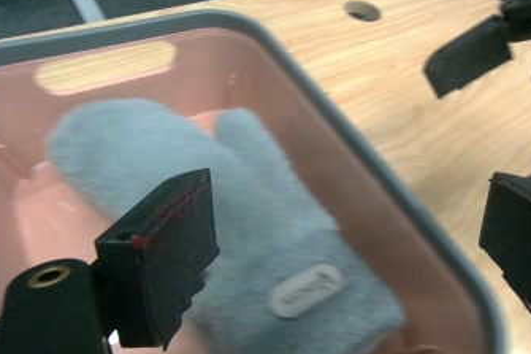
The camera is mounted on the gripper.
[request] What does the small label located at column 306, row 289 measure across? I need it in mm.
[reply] 16 millimeters
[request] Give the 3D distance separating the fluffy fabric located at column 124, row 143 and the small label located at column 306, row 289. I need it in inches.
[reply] 4.9 inches
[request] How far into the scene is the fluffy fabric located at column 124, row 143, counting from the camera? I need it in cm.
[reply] 18.5 centimeters
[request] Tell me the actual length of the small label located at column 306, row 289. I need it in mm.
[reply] 37 millimeters
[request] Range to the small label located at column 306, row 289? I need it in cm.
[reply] 15.6 centimeters
